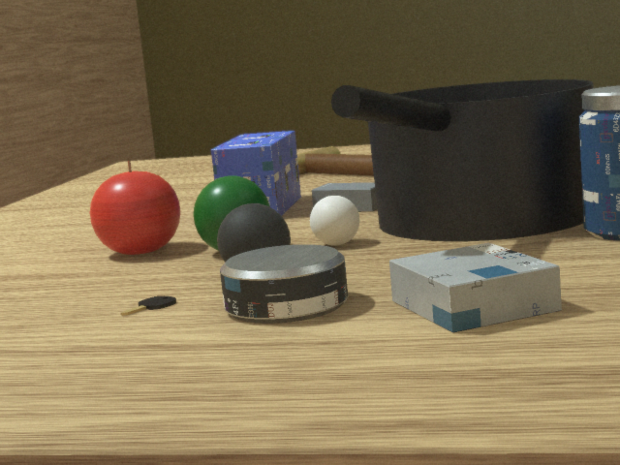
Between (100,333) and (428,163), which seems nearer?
(100,333)

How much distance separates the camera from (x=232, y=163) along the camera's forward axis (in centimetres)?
104.4

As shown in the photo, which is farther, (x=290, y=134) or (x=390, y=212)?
(x=290, y=134)

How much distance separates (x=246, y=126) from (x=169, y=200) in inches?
129.74

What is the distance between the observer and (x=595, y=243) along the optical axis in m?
0.819

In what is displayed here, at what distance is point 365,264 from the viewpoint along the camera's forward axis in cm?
82.1

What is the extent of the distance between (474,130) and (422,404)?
376mm

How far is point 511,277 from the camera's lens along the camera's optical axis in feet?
2.080

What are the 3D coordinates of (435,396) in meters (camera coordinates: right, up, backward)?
(0.063, -0.082, -0.526)

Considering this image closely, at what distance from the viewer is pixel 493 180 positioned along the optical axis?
0.854 meters

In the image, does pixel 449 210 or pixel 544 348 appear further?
pixel 449 210

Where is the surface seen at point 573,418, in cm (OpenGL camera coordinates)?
(12.1, -8.5, -48.3)

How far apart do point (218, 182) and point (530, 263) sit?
0.325m

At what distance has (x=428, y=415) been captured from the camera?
19.81 inches

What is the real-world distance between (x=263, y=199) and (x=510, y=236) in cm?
20.9

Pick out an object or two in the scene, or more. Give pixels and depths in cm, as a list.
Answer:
- ball (334, 220): 87.8 cm
- key (152, 304): 75.0 cm

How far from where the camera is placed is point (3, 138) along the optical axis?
3.611 metres

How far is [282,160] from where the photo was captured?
108.1 cm
